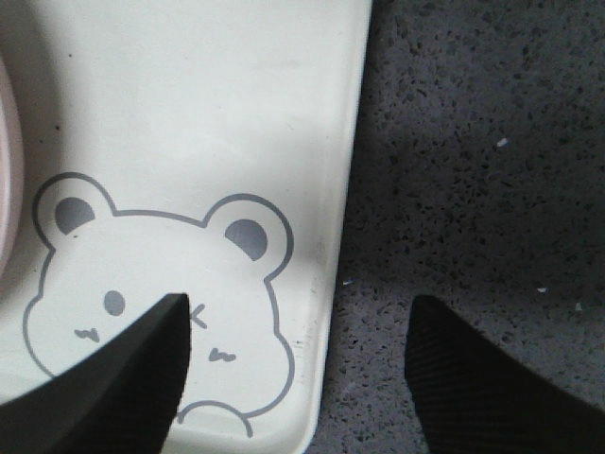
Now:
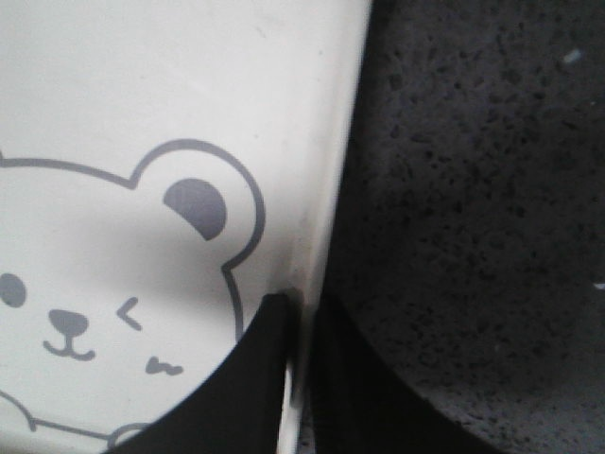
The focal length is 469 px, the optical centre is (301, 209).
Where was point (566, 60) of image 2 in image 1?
[499, 144]
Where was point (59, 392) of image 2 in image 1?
hidden
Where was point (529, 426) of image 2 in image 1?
hidden
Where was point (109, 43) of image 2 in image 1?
[210, 142]
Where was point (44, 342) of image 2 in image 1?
hidden
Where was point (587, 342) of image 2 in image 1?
[539, 331]
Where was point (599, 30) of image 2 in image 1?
[518, 126]
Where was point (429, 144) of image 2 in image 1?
[419, 198]
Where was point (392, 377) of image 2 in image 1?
on the gripper
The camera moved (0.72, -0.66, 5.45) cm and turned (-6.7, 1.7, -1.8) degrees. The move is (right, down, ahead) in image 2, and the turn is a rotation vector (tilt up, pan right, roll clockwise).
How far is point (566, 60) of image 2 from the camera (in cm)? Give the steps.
Same point in image 1: (499, 144)
Lens distortion: small
With the camera's turn undone = (499, 144) rotated by (6.7, -1.7, 1.8) degrees = (490, 94)
Disparity in x = 490 - 566 = -76 px
Pixels from centre = 490 - 301 = 189 px
Depth = (focal length * move right - pixels from centre * move ahead) / disparity = (469 * 0.72 - 189 * 5.45) / (-76) = (337.68 - 1030.05) / (-76) = -692.37 / (-76) = 9.1 cm
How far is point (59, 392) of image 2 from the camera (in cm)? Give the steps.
Same point in image 1: hidden, so can't triangulate
Depth by eye ≈ 13.4 cm
